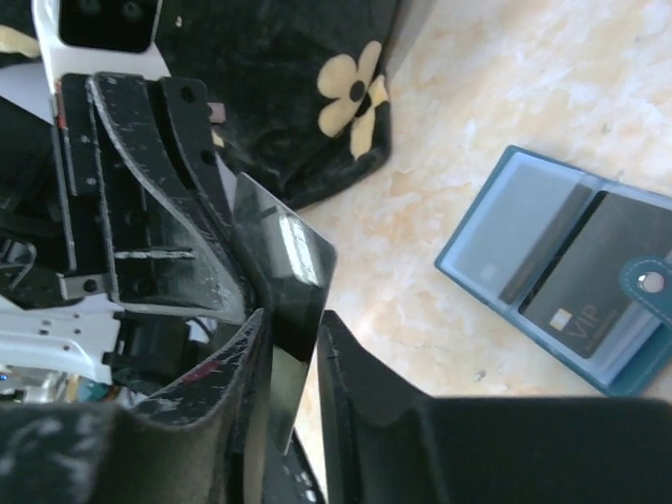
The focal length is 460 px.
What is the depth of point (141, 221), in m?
0.200
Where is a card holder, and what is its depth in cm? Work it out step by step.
Location: (607, 265)
Opposite edges: (544, 348), (644, 191)
Span in the image = sqrt((644 - 544)^2 + (348 - 191)^2) = 186 px
Physical span ≈ 10.0 cm
Distance from the camera = focal length * physical span / span in the image = 460 * 10.0 / 186 = 24.7 cm
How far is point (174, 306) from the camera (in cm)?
18.0
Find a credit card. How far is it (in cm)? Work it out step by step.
Location: (575, 303)
Opposite edges: (554, 337), (648, 204)
Span in the image = sqrt((648 - 554)^2 + (337 - 204)^2) = 163 px
Physical span ≈ 8.5 cm
Distance from the camera = focal length * physical span / span in the image = 460 * 8.5 / 163 = 24.0 cm
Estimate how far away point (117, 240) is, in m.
0.194
